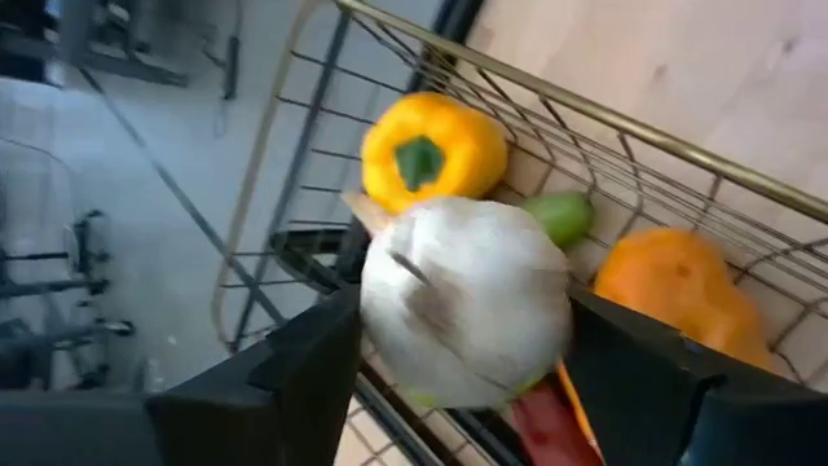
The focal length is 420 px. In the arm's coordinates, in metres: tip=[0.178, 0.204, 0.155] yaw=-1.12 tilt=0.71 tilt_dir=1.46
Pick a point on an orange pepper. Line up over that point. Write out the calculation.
Orange pepper: pixel (673, 291)
Spot straight below the gripper: (456, 310)
Gap right in the image ≈ 0.040 m
Gap up in the image ≈ -0.003 m
Image right, in the arm's axes = (cos(yaw), sin(yaw)) = (cos(-1.12), sin(-1.12)) = (0.436, -0.900)
Image up, in the arm's axes = (-sin(yaw), cos(yaw)) = (0.900, 0.436)
Move = gap right × image right + gap up × image up = 0.040 × (0.436, -0.900) + (-0.003) × (0.900, 0.436) = (0.015, -0.037) m
New position = tip + move = (0.178, 0.204) + (0.015, -0.037) = (0.193, 0.167) m
Distance to move = √(0.015² + (-0.037)²) = 0.040 m
Lined up already (within 0.02 m)? 0.040 ≥ 0.02, so no
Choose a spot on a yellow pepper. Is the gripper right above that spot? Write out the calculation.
Yellow pepper: pixel (431, 150)
Spot straight below the gripper: (456, 310)
Gap right in the image ≈ -0.069 m
Gap up in the image ≈ 0.067 m
Image right, in the arm's axes = (cos(yaw), sin(yaw)) = (cos(-1.12), sin(-1.12)) = (0.436, -0.900)
Image up, in the arm's axes = (-sin(yaw), cos(yaw)) = (0.900, 0.436)
Move = gap right × image right + gap up × image up = -0.069 × (0.436, -0.900) + 0.067 × (0.900, 0.436) = (0.030, 0.091) m
New position = tip + move = (0.178, 0.204) + (0.030, 0.091) = (0.208, 0.295) m
Distance to move = √(0.030² + 0.091²) = 0.096 m
Lined up (within 0.02 m)? 0.096 ≥ 0.02, so no
